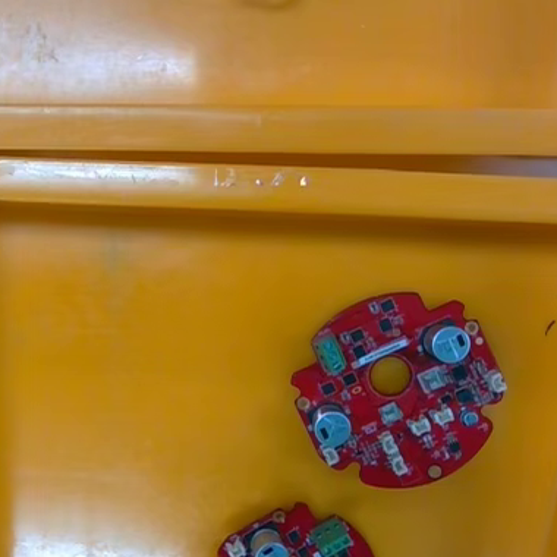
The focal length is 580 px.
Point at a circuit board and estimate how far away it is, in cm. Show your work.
Location: (439, 419)
Edges: (359, 302), (438, 478)
Size in the image = √((438 − 359)² + (478 − 302)²) = 193 px
Actual size ≈ 9.0 cm
Depth = focal length × actual size / size in the image = 580 × 9.0 / 193 = 27.0 cm
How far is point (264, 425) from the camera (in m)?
0.283
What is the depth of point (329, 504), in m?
0.291
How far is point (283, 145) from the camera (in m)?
0.193
